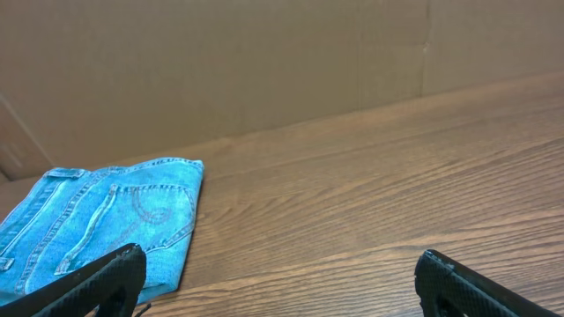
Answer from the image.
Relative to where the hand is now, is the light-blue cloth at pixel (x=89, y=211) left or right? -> Left
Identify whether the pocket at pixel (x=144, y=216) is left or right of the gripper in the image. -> Left
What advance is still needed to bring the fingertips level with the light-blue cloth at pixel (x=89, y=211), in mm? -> 229 mm
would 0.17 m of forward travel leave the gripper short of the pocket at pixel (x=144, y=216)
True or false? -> True
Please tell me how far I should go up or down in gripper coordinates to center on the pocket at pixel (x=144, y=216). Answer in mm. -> Down: 149 mm
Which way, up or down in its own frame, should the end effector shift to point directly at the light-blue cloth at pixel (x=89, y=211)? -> Down
